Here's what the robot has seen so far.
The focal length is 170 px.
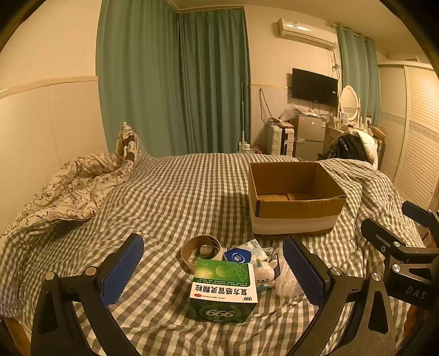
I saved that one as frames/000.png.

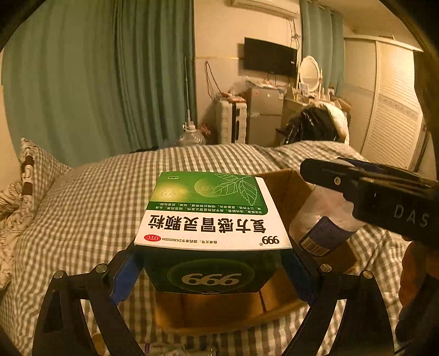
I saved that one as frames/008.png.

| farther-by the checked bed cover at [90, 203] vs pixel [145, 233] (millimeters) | 259 |
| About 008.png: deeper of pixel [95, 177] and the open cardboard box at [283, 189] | pixel [95, 177] |
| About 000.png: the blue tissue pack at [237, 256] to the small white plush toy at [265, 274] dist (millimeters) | 66 |
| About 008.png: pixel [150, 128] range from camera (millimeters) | 1890 |
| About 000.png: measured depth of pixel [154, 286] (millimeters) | 217 |
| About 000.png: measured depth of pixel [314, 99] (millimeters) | 1703 |
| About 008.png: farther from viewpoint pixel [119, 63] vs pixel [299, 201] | pixel [119, 63] |
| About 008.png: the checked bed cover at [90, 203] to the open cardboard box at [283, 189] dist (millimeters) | 428 |
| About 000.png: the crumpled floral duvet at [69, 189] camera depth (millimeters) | 452 |
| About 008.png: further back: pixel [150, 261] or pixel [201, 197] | pixel [201, 197] |
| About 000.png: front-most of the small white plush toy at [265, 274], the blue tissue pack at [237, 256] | small white plush toy |
